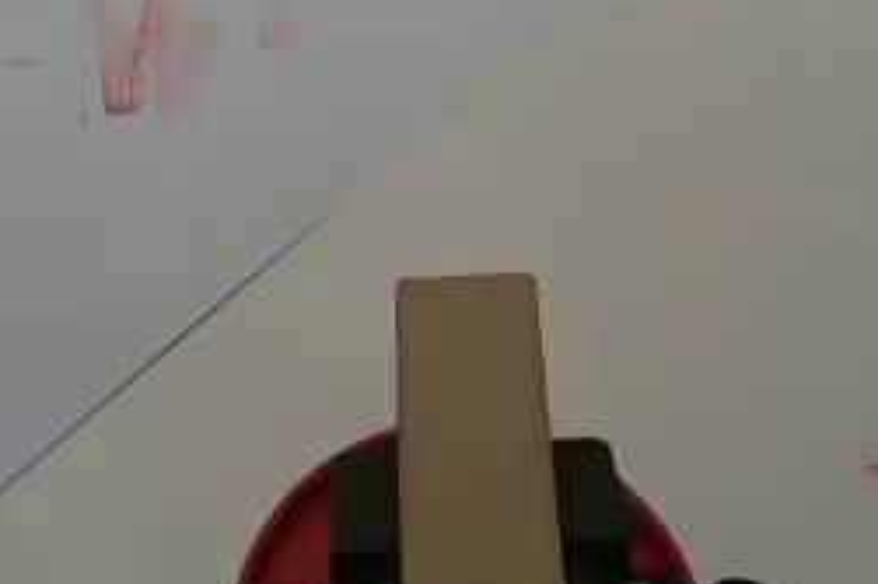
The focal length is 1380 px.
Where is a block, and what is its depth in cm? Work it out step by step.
Location: (473, 452)
Edge pixels: (400, 495), (554, 487)
Size in pixels = √((554 − 400)² + (495 − 487)²) = 154 px
Actual size ≈ 1.7 cm
Depth = focal length × actual size / size in pixels = 1380 × 1.7 / 154 = 15.2 cm
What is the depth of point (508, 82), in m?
0.26
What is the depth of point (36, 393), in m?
0.21
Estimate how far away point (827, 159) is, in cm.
26.2
